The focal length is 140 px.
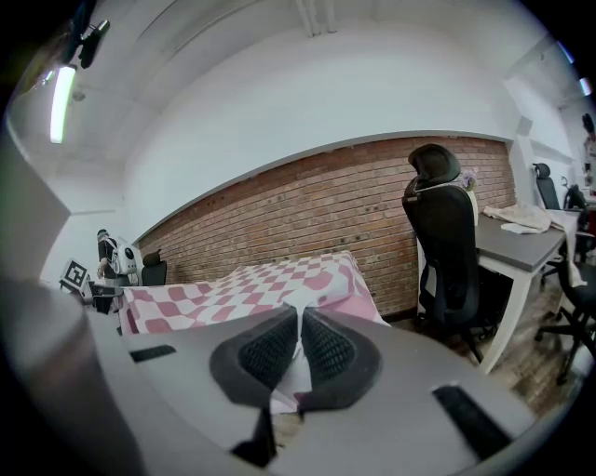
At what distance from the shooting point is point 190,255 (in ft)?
4.322

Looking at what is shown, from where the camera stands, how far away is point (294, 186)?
99.0 cm

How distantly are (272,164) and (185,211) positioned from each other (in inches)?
44.57

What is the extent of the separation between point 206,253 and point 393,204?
5.568 feet

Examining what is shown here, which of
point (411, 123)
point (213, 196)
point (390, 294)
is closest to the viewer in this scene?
point (411, 123)

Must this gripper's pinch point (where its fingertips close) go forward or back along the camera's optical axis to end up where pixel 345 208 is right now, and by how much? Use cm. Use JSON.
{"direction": "forward", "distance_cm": 83.3}

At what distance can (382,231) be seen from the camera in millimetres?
905

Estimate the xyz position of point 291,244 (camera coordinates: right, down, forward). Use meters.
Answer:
(-0.071, 0.061, 1.054)

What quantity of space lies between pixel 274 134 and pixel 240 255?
997 millimetres

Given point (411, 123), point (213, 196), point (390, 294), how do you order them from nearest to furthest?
point (411, 123) → point (390, 294) → point (213, 196)

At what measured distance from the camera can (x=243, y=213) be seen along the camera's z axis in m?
1.106

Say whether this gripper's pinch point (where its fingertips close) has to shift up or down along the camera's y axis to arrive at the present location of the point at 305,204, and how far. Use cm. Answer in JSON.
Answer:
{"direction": "up", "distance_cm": 27.7}

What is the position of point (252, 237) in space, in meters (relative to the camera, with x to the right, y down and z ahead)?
(-0.399, 0.013, 1.117)

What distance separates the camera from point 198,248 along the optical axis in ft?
4.172

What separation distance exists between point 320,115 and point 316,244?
89.9 centimetres

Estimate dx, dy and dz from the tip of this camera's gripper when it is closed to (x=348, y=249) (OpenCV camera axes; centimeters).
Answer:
(34.6, 4.5, 86.5)

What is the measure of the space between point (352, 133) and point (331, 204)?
48.9 cm

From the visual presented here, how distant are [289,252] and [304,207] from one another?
1.170ft

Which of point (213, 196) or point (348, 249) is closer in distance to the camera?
point (348, 249)

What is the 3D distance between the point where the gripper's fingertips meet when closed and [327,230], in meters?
0.904

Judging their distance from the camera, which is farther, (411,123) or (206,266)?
(206,266)

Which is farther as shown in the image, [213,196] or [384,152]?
[213,196]

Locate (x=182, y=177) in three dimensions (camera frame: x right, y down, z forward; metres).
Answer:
(-1.156, -0.572, 1.058)

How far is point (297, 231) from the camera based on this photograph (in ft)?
3.384

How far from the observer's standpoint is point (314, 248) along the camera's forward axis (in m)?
1.023

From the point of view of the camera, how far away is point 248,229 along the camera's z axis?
3.661 feet

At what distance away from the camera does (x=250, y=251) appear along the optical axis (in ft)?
3.734
